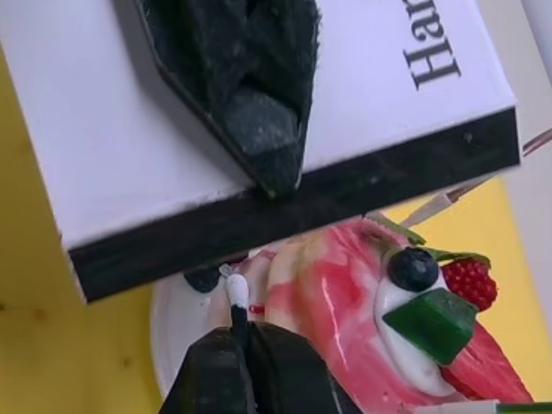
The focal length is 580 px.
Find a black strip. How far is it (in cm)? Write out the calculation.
Location: (114, 263)
Endpoints: (79, 276), (517, 134)
Apparent size = sqrt((517 - 79)^2 + (276 - 134)^2) = 460 px
Physical size: about 8.7 cm
Distance from the camera = focal length * physical size / apparent size = 580 * 8.7 / 460 = 11.0 cm
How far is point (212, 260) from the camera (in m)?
0.113
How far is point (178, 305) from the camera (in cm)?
20.3
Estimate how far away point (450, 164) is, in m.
0.109
